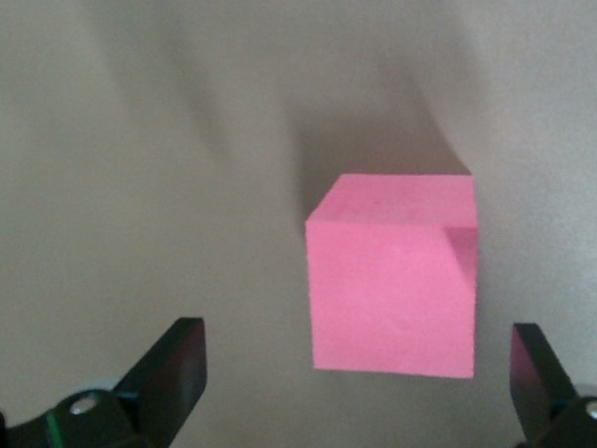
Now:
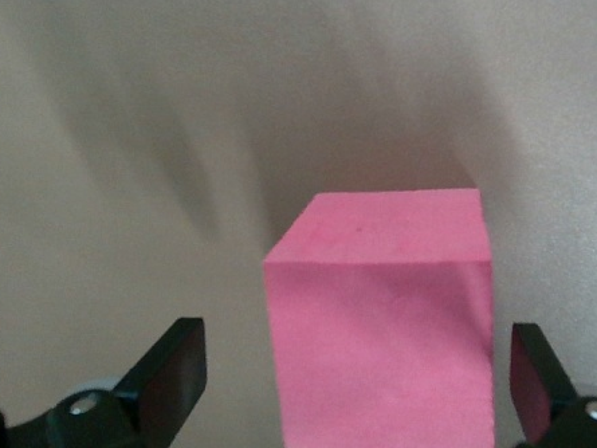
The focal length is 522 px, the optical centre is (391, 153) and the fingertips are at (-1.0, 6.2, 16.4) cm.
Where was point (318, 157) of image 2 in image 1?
[344, 143]
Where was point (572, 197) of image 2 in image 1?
[547, 186]
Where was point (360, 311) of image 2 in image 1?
[377, 263]
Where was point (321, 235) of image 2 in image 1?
[348, 205]
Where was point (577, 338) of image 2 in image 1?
[547, 301]
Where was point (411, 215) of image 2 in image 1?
[418, 194]
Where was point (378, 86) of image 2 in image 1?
[396, 89]
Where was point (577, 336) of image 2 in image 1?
[547, 299]
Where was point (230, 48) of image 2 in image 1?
[276, 52]
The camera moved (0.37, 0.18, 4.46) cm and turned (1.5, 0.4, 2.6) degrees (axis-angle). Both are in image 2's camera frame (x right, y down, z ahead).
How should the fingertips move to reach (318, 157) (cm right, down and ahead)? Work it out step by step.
Match in image 1: (344, 143)
Lens distortion: small
With the camera's turn undone = (344, 143) rotated by (-1.5, -0.4, -2.6) degrees = (340, 159)
Disparity in x = 340 - 318 = 22 px
Pixels from centre = 340 - 391 = -51 px
Depth = (focal length * move right - pixels from centre * move ahead) / disparity = (522 * 0.37 - (-51) * 4.46) / 22 = (193.14 - (-227.46)) / 22 = 420.6 / 22 = 19.1 cm
Right of the camera = (x - centre x) * depth / focal length = (318 - 391) * 19.1 / 522 = -2.7 cm
Down from the camera = (y - centre y) * depth / focal length = (157 - 153) * 19.1 / 522 = 0.1 cm
Offset = (right, down, depth) - fingertips = (-2.7, 0.1, 19.1) - (-1.0, 6.2, 16.4) = (-1.7, -6.1, 2.7) cm
Between the fingers? no
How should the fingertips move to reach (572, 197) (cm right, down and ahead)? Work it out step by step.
Match in image 1: (547, 186)
Lens distortion: small
With the camera's turn undone = (547, 186) rotated by (-1.5, -0.4, -2.6) degrees = (545, 193)
Disparity in x = 545 - 572 = -27 px
Pixels from centre = 545 - 391 = 154 px
Depth = (focal length * move right - pixels from centre * move ahead) / disparity = (522 * 0.37 - 154 * 4.46) / (-27) = (193.14 - 686.84) / (-27) = -493.7 / (-27) = 18.3 cm
Right of the camera = (x - centre x) * depth / focal length = (572 - 391) * 18.3 / 522 = 6.3 cm
Down from the camera = (y - centre y) * depth / focal length = (197 - 153) * 18.3 / 522 = 1.5 cm
Offset = (right, down, depth) - fingertips = (6.3, 1.5, 18.3) - (-1.0, 6.2, 16.4) = (7.3, -4.7, 1.9) cm
Between the fingers? no
